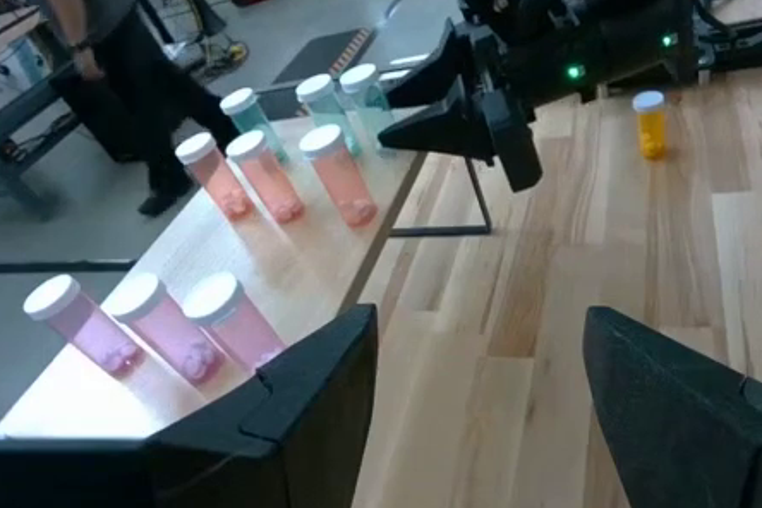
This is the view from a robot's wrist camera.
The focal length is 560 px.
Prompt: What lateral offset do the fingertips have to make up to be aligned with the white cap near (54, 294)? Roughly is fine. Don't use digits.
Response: Twenty-one centimetres to the left.

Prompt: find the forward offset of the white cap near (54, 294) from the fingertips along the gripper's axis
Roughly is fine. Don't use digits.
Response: Sixteen centimetres.

